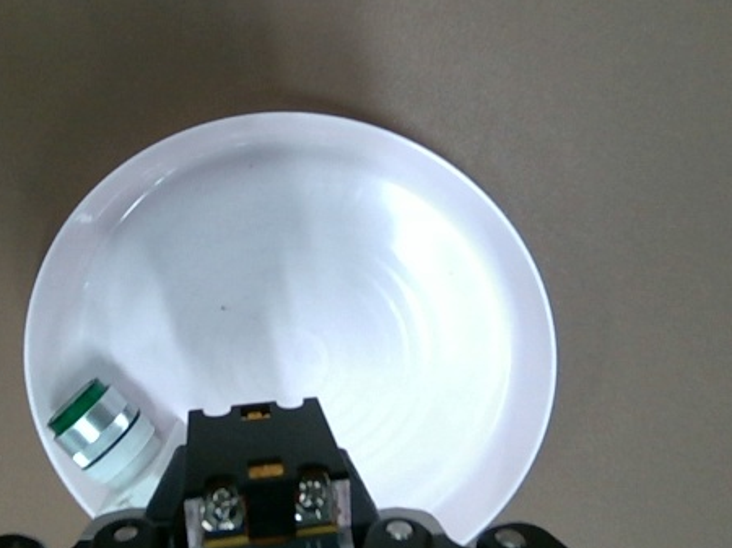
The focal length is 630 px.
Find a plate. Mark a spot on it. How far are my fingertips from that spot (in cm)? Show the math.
Where the fingertips would meet: pixel (265, 478), depth ~ 16.4 cm
Plate: pixel (282, 256), depth ~ 22.4 cm
Forward = object depth - fingertip depth = 22.4 - 16.4 = 6.0 cm
Right of the fingertips ~ 0.2 cm
Down from the fingertips ~ -5.7 cm
Distance = sqrt(forward**2 + right**2 + down**2) = sqrt(6.0**2 + 0.2**2 + (-5.7)**2) = 8.3 cm
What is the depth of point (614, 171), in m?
0.218
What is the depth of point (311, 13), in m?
0.207
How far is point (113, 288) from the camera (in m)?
0.227
